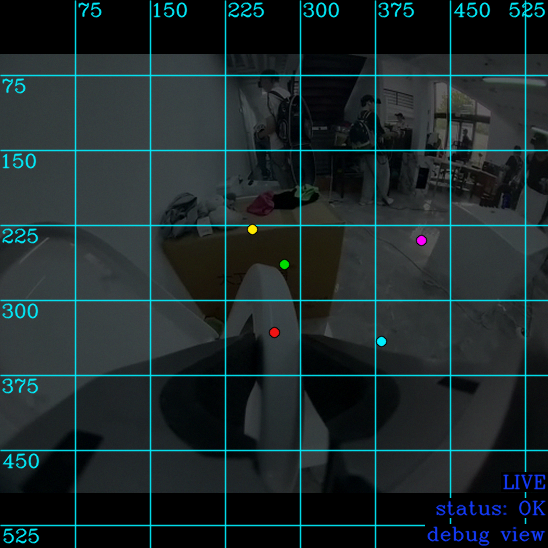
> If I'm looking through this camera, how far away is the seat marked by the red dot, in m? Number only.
0.110
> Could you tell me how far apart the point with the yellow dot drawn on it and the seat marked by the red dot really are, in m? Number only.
0.603
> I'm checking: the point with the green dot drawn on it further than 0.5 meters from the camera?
yes
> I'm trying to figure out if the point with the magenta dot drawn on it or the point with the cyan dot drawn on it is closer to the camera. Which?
point with the cyan dot drawn on it
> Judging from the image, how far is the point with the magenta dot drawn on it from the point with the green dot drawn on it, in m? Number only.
1.877
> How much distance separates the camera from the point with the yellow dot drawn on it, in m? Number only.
0.663
